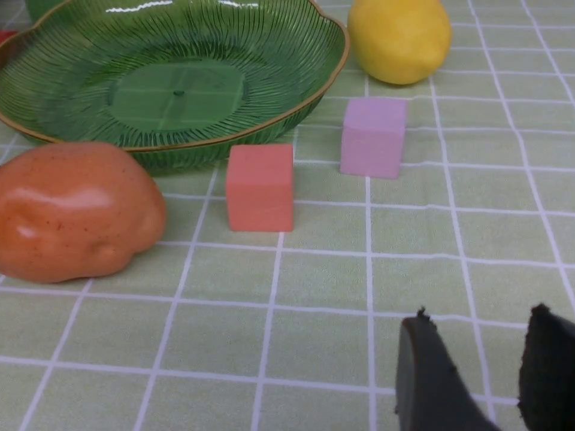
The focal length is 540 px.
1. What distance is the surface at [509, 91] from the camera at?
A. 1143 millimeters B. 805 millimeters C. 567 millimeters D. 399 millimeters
D.
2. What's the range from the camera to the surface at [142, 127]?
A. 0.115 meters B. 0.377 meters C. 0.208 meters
B.
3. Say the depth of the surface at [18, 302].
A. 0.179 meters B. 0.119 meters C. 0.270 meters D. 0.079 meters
C.
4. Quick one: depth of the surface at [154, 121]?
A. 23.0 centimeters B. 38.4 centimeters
B.
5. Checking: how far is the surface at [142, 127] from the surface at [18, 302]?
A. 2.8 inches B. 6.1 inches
B.
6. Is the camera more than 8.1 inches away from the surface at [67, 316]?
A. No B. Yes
B.
